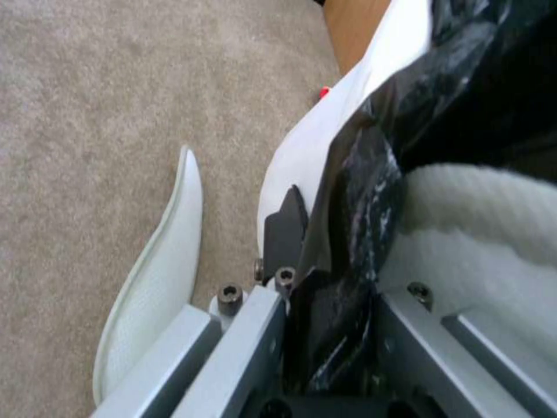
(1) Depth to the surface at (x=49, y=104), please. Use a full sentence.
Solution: Seen from the camera, the surface at (x=49, y=104) lies at a depth of 0.395 m.
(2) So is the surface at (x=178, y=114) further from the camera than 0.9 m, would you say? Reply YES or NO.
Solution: NO
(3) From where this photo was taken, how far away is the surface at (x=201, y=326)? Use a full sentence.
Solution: Measured from the camera, the surface at (x=201, y=326) is 0.107 m away.
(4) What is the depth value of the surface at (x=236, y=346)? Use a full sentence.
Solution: The depth of the surface at (x=236, y=346) is 0.098 m.
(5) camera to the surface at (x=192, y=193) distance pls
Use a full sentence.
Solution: The photo places the surface at (x=192, y=193) at a depth of 0.378 m.
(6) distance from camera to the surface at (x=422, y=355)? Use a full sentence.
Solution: The surface at (x=422, y=355) sits 0.096 m from the camera.
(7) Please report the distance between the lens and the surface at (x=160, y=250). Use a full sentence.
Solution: The depth of the surface at (x=160, y=250) is 0.298 m.
